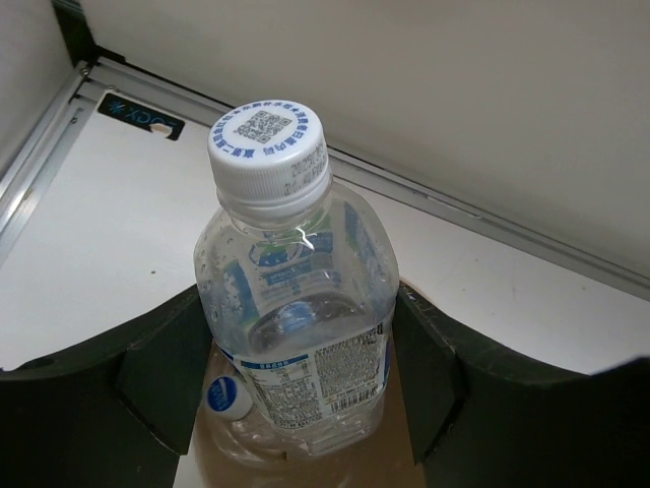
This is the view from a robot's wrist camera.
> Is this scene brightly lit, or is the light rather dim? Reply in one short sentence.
The light is rather dim, with greyish shadows over the white surfaces.
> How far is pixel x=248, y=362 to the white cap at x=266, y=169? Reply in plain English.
Looks like 2.4 in.
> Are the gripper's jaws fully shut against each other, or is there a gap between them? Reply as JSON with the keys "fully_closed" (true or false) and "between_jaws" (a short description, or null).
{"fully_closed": false, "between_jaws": "a clear plastic bottle"}
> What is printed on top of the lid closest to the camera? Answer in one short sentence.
It has a square QR-style code with a ring of blue characters around it.
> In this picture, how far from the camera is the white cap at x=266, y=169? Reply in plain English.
It's about 3.9 in away.
